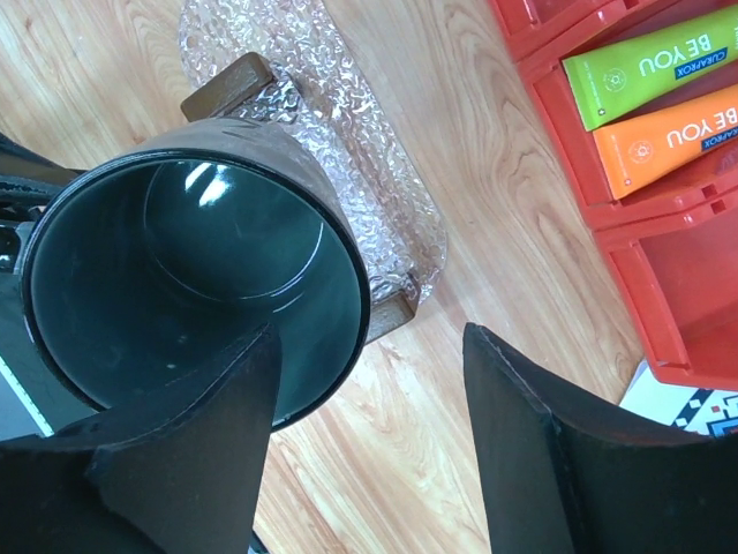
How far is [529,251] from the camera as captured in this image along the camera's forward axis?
0.37m

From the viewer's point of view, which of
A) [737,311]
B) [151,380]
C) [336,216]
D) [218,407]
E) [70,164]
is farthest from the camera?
[70,164]

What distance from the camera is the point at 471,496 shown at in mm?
421

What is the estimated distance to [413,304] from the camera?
0.32m

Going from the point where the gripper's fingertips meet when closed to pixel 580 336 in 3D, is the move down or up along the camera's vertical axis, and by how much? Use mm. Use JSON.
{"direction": "down", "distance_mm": 28}

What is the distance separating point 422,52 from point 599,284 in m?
0.21

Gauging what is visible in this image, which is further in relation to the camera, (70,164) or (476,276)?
(70,164)

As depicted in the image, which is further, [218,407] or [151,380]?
[151,380]

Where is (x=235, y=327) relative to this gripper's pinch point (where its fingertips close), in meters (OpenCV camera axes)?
(-0.045, 0.002, 0.038)

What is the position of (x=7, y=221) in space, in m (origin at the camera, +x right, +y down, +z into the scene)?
(-0.102, -0.016, 0.139)

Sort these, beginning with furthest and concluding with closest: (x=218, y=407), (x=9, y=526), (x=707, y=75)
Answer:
(x=707, y=75) → (x=218, y=407) → (x=9, y=526)

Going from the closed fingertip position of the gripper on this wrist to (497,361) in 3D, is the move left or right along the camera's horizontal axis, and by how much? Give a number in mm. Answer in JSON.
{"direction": "right", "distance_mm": 33}

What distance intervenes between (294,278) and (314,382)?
0.05 metres

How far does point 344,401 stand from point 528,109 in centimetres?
27.1

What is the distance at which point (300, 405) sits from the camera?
150 millimetres

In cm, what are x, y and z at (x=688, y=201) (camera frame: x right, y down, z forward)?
(18.0, -4.3, 27.5)

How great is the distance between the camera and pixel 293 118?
311 millimetres

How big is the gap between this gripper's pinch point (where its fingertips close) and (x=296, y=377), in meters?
0.03

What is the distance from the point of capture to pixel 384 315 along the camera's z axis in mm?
312

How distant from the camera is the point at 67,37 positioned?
391 millimetres

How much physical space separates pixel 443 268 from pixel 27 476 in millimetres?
349

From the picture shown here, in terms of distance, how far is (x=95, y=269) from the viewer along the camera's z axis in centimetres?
14.8

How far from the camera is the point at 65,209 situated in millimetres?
117

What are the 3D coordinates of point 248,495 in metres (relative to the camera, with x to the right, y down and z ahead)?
(-0.027, 0.050, 0.113)

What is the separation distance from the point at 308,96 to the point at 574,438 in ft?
1.15

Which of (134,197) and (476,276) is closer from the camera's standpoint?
(134,197)

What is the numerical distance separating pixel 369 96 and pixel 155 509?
341 millimetres
